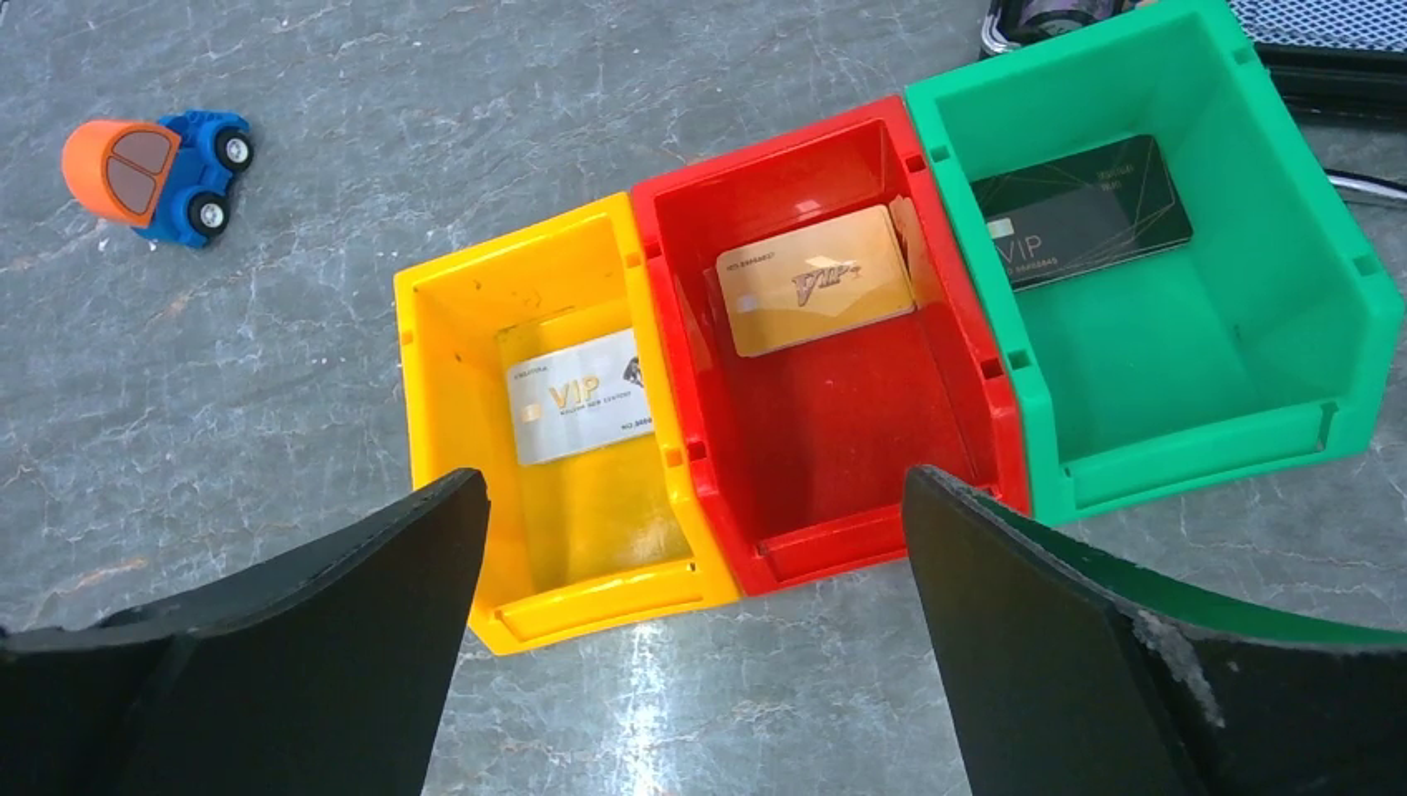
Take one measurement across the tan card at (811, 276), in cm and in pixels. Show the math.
Real span: about 5.4 cm
Opposite edges: (798, 231), (828, 335)
Span in pixels = sqrt((828 - 798)^2 + (335 - 231)^2) = 108 px
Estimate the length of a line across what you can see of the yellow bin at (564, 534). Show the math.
Real span: about 18.0 cm
Opposite edges: (493, 241), (601, 629)
Span in pixels = sqrt((601 - 493)^2 + (629 - 241)^2) = 403 px
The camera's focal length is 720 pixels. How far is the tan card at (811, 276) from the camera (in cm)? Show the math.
Depth = focal length * real span / span in pixels = 720 * 5.4 / 108 = 36.0 cm
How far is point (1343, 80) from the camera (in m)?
0.294
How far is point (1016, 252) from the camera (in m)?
0.327
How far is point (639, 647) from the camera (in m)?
0.342
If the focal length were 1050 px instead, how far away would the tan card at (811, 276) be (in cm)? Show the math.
Depth = focal length * real span / span in pixels = 1050 * 5.4 / 108 = 52.5 cm
